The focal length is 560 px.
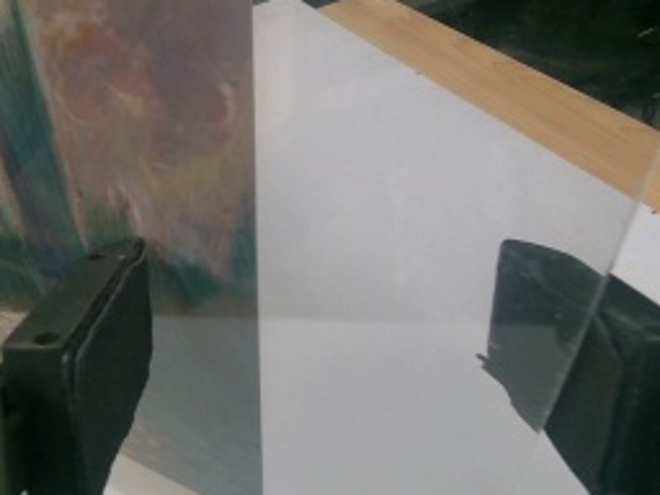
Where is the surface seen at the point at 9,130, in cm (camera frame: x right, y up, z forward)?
(-5.4, 2.0, 8.9)

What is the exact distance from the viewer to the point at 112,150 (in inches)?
3.32

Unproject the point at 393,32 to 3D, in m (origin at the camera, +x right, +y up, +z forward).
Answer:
(0.008, 0.029, 0.077)

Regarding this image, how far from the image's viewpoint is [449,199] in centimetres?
7.3

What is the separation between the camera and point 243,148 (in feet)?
0.255

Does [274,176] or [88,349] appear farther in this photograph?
[274,176]

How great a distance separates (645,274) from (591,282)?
0.835 feet

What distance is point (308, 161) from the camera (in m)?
0.090

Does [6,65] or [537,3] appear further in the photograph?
[6,65]

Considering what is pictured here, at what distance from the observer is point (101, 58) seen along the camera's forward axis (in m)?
0.077

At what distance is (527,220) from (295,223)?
41 mm

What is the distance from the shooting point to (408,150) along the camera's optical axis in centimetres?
7.1

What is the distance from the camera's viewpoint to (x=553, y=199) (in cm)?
6.9

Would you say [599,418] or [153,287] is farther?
[153,287]

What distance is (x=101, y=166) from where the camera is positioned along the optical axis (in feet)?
0.285

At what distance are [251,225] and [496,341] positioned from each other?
0.046 meters

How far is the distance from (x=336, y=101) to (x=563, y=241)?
0.122ft

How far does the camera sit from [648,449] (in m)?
0.073

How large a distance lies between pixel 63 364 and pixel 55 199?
0.042 m

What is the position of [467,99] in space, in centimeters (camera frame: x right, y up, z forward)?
(1.6, 1.7, 6.6)
